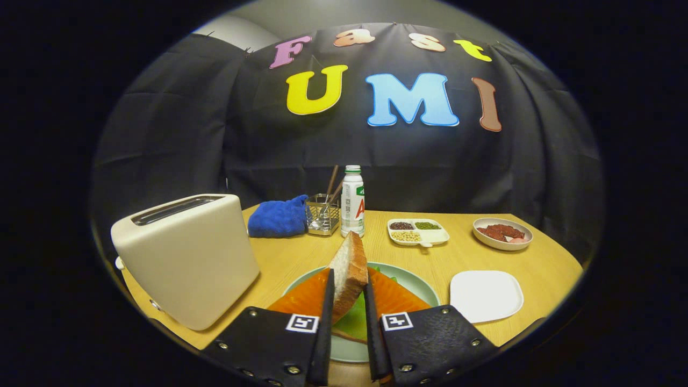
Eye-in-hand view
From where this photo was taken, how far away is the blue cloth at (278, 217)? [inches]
~17.4 in

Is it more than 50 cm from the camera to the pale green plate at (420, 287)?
Nope

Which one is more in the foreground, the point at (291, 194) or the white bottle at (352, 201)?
The white bottle at (352, 201)

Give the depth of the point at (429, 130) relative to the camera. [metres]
~0.557 m

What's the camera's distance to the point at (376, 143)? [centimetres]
~62.3 cm

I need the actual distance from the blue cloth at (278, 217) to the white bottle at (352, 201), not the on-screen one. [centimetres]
~20.5 cm

